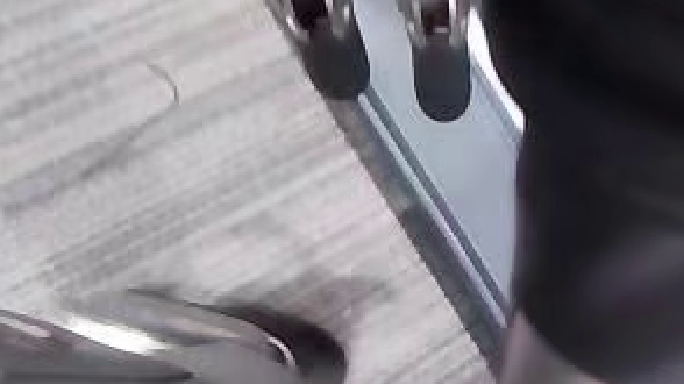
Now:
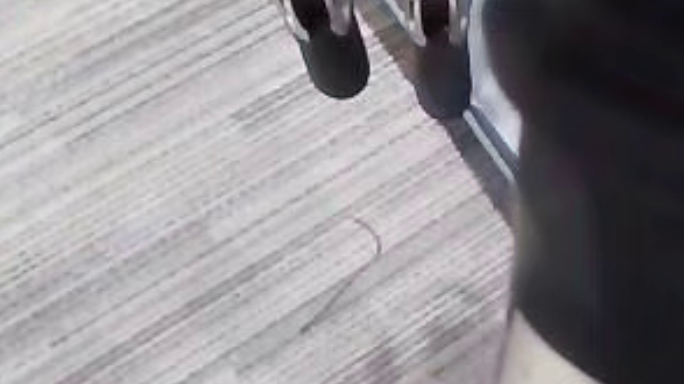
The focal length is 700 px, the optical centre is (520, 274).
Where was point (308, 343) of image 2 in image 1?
[90, 188]
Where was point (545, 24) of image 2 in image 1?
on the gripper
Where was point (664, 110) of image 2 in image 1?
on the gripper
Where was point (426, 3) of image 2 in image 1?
on the gripper
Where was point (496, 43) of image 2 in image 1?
on the gripper
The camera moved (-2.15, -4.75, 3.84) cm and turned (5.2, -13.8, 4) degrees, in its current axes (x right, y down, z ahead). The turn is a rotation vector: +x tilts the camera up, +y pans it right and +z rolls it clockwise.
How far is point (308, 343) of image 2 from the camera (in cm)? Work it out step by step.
Same point in image 1: (90, 188)
Lens distortion: small
Without the rotation = (90, 188) rotated by (-5.2, 13.8, -4) degrees = (295, 279)
Parallax in y = 279 - 343 = -64 px
Pixels from centre = 279 - 274 = 5 px
Depth = (focal length × move down - pixels from centre × move ahead) / parallax = (700 × (-4.75) - 5 × 3.84) / (-64) = (-3325 - 19.2) / (-64) = -3344.2 / (-64) = 52.3 cm
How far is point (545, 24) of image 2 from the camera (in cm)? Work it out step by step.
Same point in image 1: it moves with the camera, so can't triangulate
Depth by eye ≈ 5.4 cm
